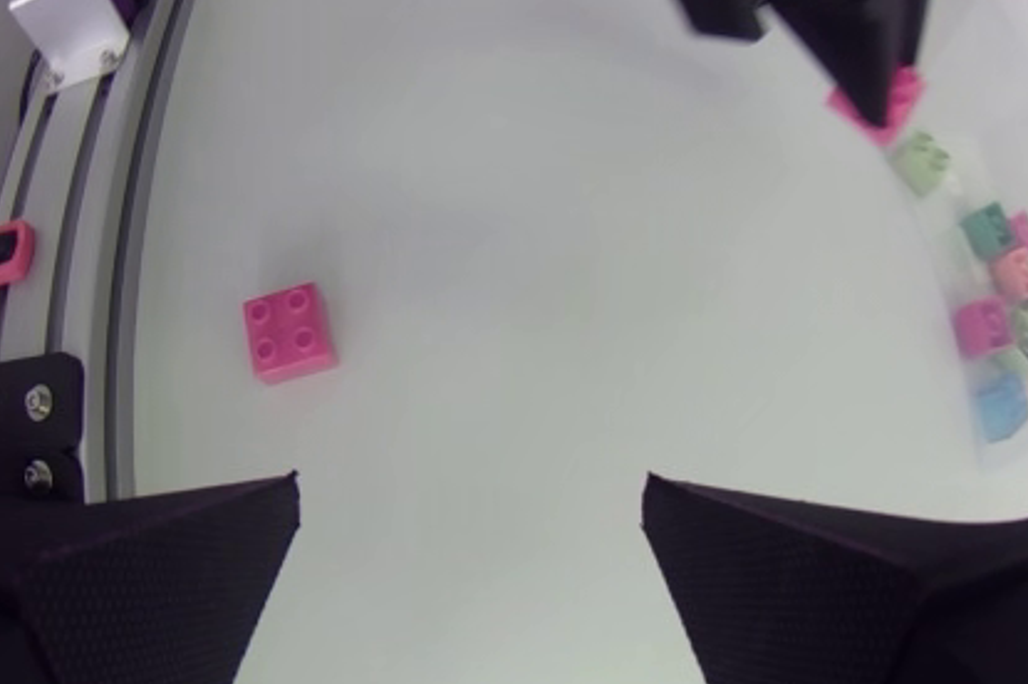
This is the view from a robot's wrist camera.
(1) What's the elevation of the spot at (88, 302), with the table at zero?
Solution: about 0.039 m
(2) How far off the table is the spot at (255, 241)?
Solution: about 0.000 m
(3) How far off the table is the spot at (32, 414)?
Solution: about 0.049 m
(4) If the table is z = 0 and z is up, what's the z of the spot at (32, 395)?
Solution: about 0.049 m
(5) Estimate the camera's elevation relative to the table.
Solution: about 0.224 m
